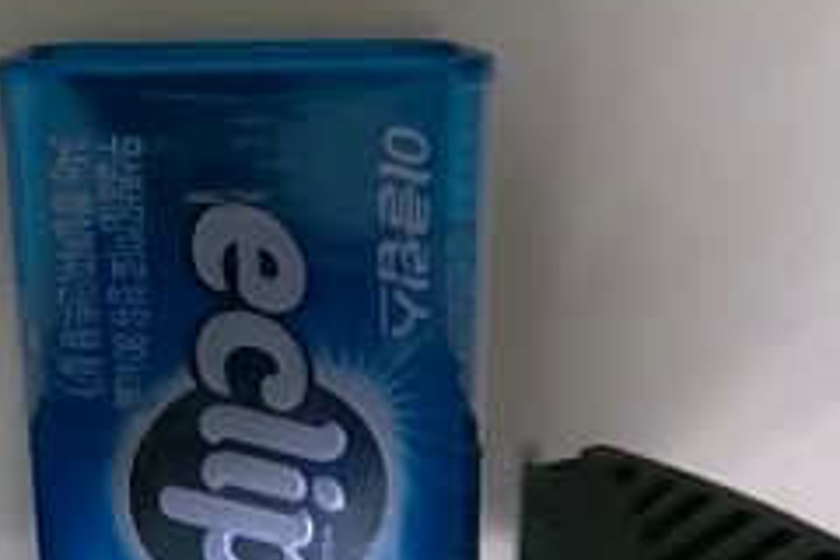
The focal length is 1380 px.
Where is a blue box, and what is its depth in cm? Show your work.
Position in the image: (246, 218)
Endpoints: (33, 472), (477, 472)
Apparent span = 477 − 33 = 444 px
Real span ≈ 3.7 cm
Depth = focal length × real span / apparent span = 1380 × 3.7 / 444 = 11.5 cm
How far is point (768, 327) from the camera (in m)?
0.138
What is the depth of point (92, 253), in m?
0.106
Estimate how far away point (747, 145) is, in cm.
13.2
